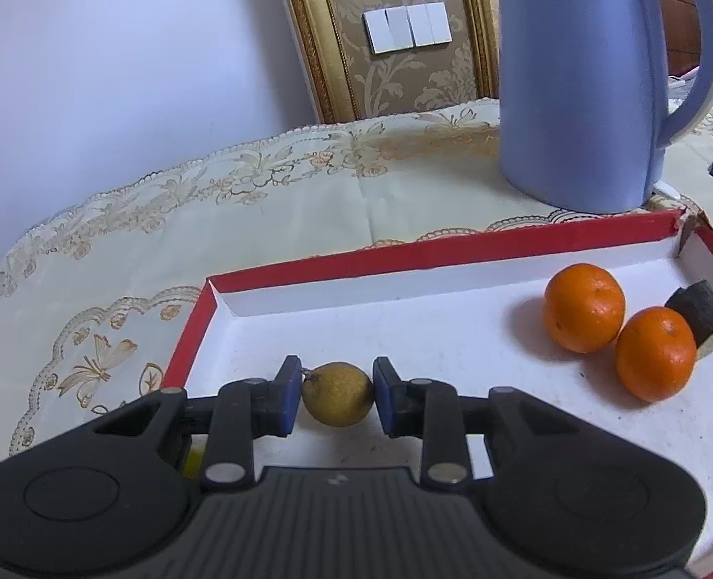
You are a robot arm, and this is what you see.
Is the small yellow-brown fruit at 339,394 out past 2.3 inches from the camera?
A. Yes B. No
A. Yes
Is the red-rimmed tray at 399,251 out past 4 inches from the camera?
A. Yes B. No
A. Yes
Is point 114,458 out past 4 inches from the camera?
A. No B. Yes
A. No
